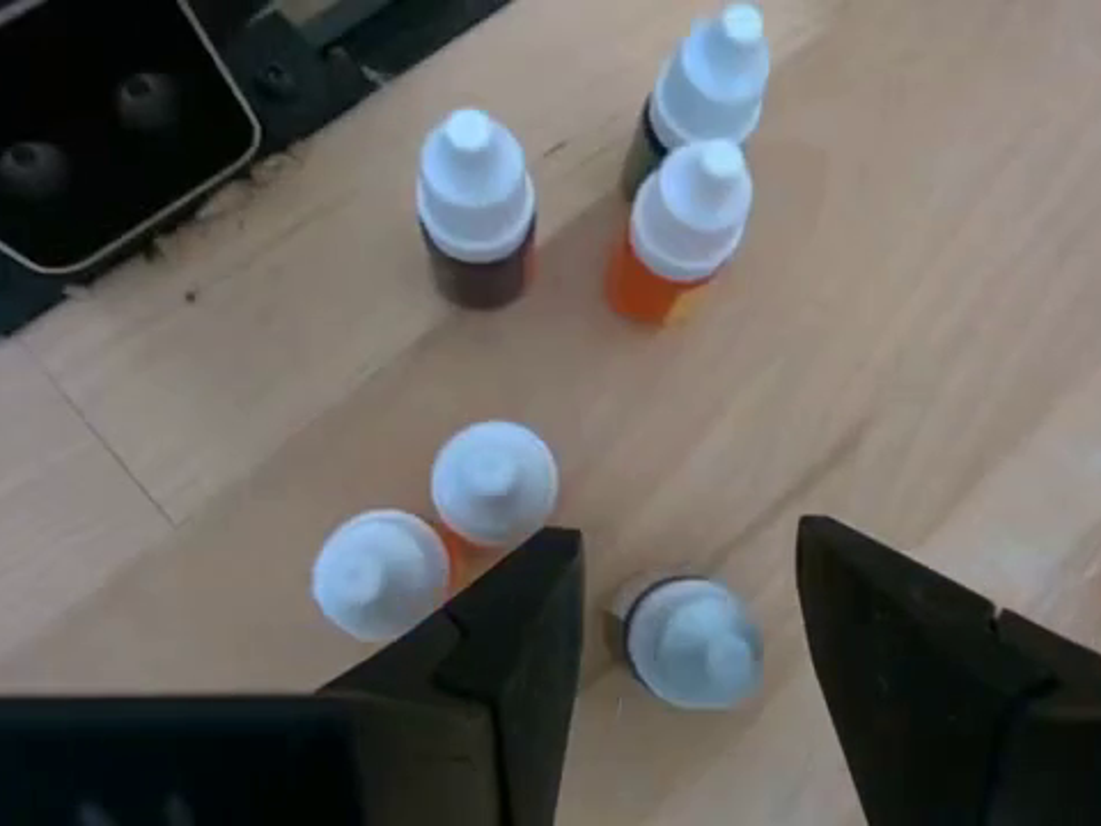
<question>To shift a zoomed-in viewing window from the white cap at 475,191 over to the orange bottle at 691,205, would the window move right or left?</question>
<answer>Right.</answer>
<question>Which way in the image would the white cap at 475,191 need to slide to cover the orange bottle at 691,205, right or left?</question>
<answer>Right.</answer>
